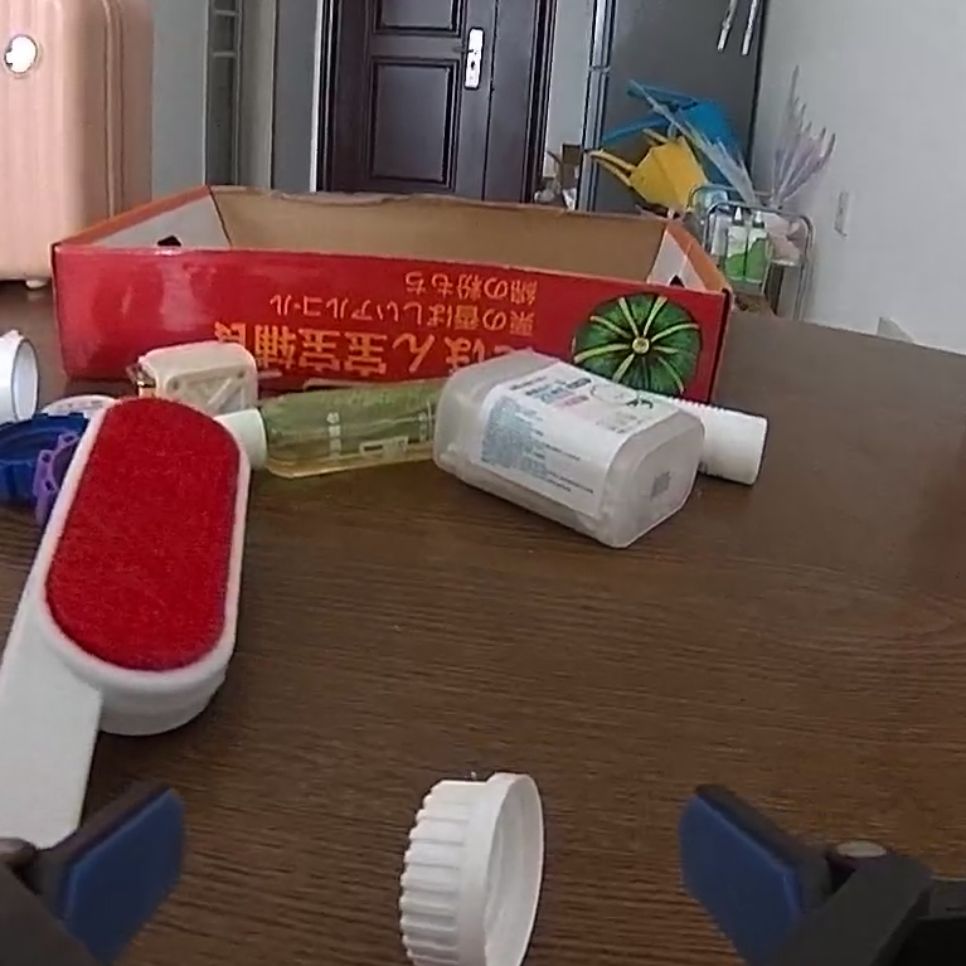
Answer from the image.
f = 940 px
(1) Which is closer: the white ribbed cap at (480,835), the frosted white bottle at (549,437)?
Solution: The white ribbed cap
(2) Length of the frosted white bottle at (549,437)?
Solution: 0.10 m
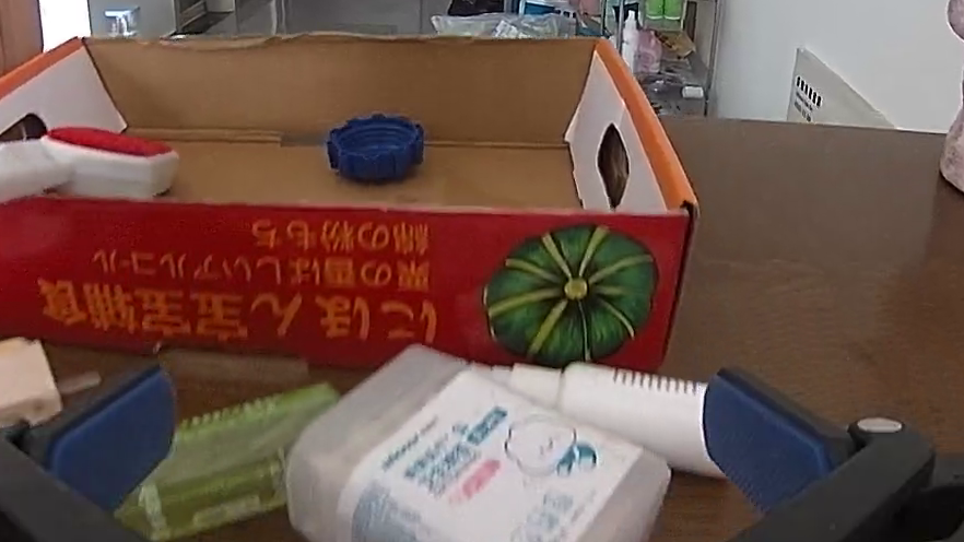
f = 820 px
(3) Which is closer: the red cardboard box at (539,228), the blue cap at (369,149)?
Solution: The red cardboard box
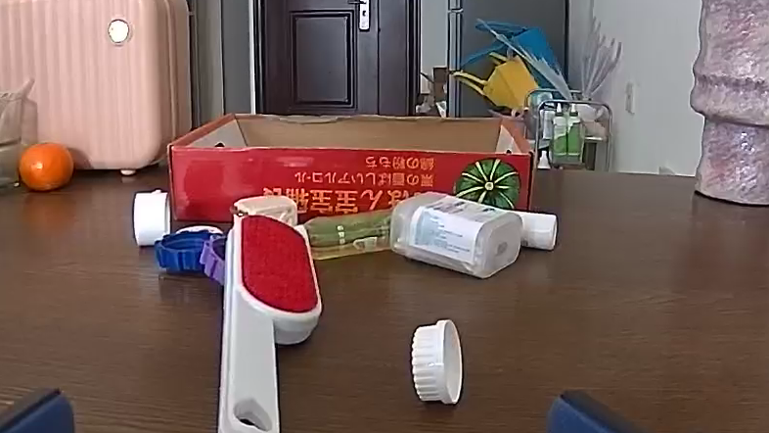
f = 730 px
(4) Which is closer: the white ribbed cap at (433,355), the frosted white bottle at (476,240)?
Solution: The white ribbed cap
